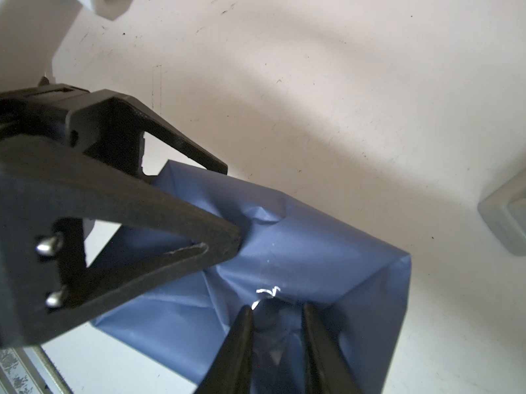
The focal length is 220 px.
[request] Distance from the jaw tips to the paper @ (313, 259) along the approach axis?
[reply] 15 mm
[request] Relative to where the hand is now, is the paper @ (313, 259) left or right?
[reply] right
